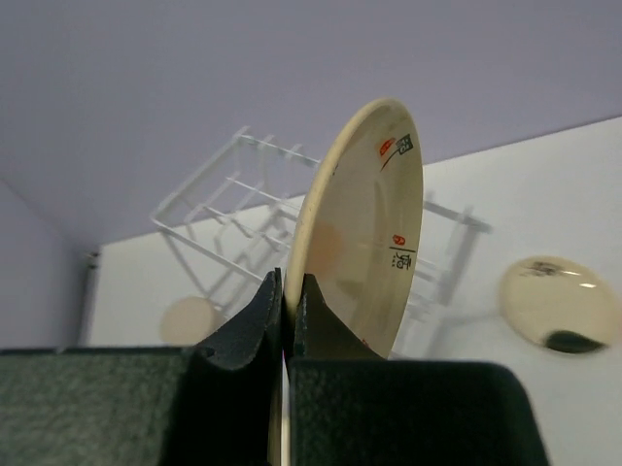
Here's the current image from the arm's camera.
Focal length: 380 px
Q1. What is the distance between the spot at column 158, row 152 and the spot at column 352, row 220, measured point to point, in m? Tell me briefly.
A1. Just about 0.484 meters.

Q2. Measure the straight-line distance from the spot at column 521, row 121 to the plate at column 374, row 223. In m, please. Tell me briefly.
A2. ~0.648 meters

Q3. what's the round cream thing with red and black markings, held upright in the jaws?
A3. a plate

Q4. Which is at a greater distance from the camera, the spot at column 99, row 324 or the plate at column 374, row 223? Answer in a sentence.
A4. My answer is the spot at column 99, row 324.

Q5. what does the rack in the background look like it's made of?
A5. It looks like white wire, probably coated metal or plastic.

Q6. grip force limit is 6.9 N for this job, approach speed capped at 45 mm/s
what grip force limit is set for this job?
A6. The grip force limit is 6.9 N.

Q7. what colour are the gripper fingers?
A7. The gripper fingers are black.

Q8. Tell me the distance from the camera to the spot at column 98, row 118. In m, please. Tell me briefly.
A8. 0.527 meters, roughly.

